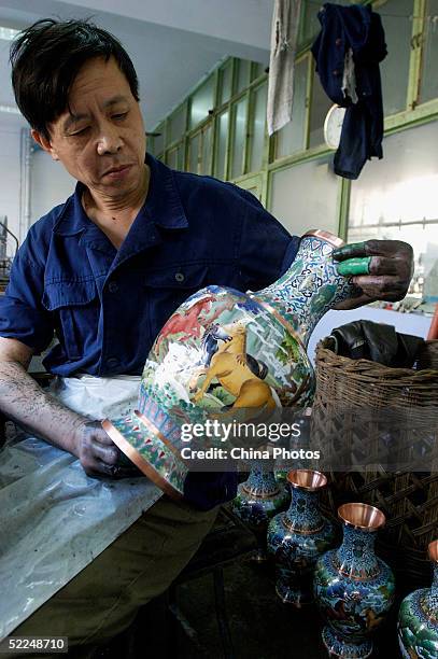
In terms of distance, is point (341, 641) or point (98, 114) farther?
point (341, 641)

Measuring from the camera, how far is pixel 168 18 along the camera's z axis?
368 cm

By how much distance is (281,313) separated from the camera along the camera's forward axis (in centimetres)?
68

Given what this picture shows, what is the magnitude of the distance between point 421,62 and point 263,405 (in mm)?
2625

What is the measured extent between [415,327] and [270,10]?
297cm

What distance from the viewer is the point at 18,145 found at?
8.77m

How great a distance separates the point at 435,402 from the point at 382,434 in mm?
174

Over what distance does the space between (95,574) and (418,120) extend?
105 inches

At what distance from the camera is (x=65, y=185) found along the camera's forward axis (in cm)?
917

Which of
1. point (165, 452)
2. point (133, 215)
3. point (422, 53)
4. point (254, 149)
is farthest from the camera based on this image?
point (254, 149)

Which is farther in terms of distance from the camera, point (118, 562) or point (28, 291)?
point (28, 291)

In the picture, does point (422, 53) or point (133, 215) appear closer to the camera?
point (133, 215)

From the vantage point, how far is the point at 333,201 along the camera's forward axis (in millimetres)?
3312

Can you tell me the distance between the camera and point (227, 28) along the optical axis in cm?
380

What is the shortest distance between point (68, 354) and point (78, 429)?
0.26 m

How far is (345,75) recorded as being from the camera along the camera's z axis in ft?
7.38

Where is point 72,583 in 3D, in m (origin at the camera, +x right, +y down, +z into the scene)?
(-0.21, 0.36, 0.68)

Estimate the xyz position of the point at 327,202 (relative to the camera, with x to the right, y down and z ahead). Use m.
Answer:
(0.77, -0.90, 3.38)

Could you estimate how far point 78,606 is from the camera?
0.69m

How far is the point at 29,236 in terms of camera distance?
979mm

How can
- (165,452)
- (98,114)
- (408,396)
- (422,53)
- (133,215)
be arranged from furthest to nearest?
(422,53) → (408,396) → (133,215) → (98,114) → (165,452)

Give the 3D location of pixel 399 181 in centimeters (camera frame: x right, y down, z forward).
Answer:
(104, -85, 274)

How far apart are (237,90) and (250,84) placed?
1.36 ft
